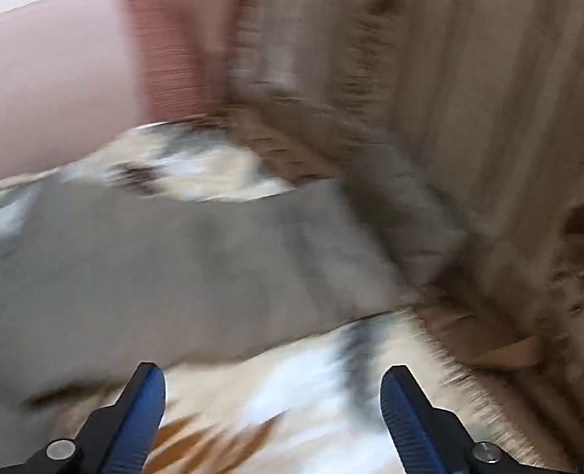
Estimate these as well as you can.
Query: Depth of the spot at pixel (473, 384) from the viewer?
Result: 27.3 cm.
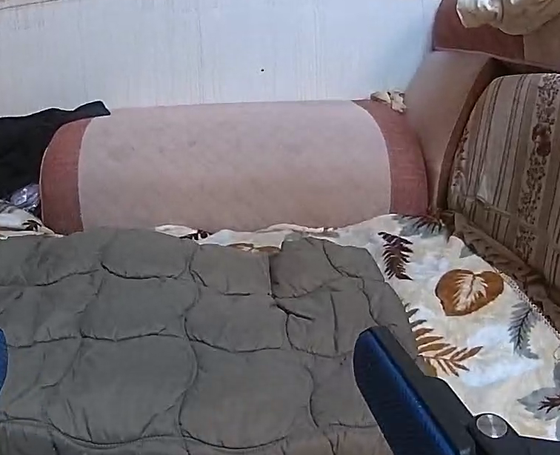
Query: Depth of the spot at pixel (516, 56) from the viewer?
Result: 76.3 cm.
